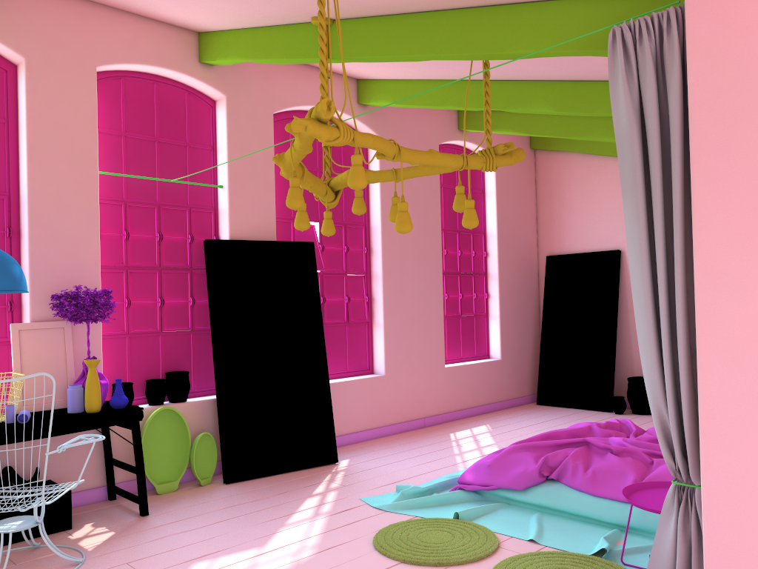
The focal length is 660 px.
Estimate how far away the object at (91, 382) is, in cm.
481.4
